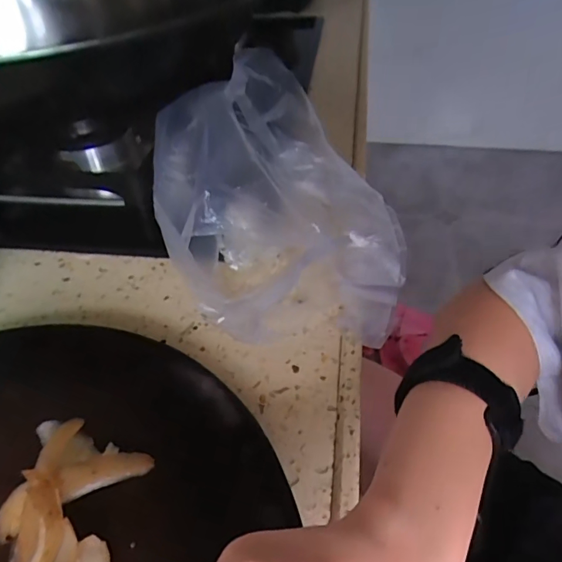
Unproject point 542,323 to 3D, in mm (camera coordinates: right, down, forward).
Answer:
(160, 26, 284)

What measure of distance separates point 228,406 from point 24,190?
36.8cm

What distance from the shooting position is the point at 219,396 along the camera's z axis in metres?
0.27

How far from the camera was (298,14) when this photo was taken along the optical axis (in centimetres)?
105.7

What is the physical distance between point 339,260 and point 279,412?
12.3 centimetres

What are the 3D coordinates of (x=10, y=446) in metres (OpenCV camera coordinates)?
(-0.150, 0.092, 0.257)

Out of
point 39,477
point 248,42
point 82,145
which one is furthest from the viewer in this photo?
point 248,42

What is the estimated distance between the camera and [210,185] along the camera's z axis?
26.4 cm

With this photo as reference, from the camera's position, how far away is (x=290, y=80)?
311 millimetres

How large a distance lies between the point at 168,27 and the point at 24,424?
366 millimetres

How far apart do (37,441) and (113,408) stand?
0.04 metres

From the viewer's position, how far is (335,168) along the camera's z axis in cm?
37.6

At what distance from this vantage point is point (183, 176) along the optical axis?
11.95 inches

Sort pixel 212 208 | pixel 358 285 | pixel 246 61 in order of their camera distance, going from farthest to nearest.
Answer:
1. pixel 358 285
2. pixel 246 61
3. pixel 212 208

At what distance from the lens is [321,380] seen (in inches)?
12.91

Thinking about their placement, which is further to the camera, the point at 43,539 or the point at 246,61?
the point at 246,61

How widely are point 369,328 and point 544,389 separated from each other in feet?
0.40

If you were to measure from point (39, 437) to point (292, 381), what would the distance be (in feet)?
0.53

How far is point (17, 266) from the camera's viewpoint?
0.43 m

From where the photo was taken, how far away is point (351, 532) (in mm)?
169

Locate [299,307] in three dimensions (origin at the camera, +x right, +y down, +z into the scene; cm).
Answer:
(1.5, 2.1, 38.0)

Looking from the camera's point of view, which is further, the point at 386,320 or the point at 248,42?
the point at 248,42

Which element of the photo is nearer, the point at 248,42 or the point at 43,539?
the point at 43,539
